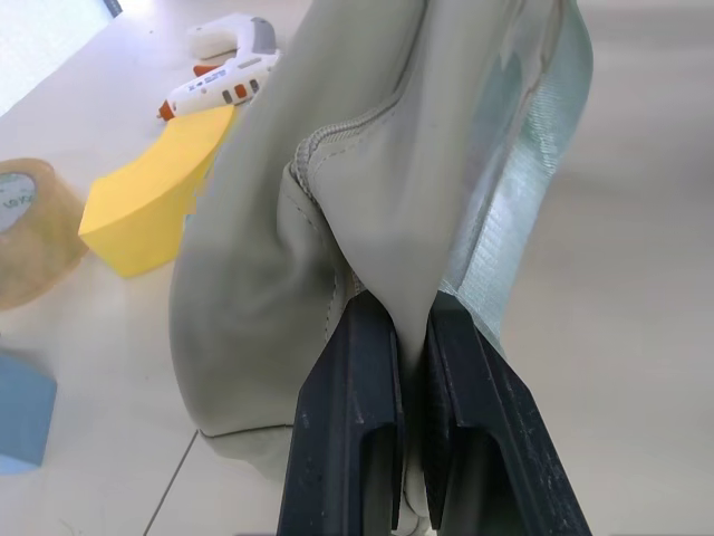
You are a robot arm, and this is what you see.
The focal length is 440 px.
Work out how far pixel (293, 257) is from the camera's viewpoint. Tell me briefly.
Looks like 9.7 cm.

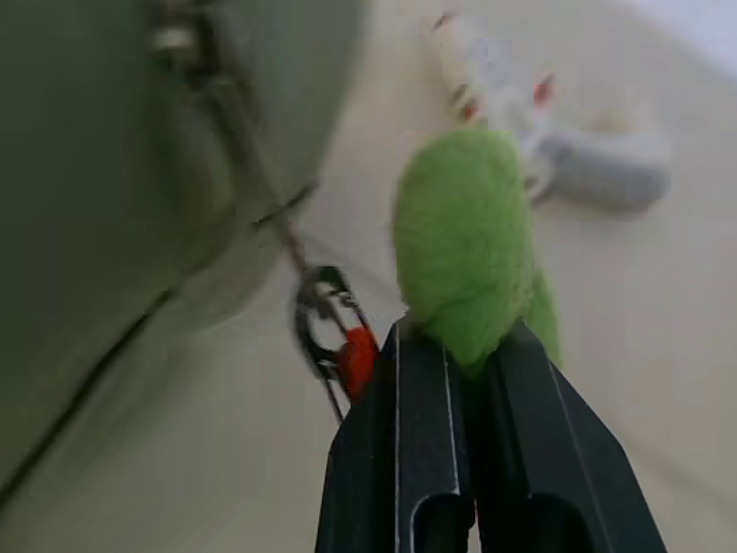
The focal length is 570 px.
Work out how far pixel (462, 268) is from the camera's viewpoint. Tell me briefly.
Looks like 7.3 cm.

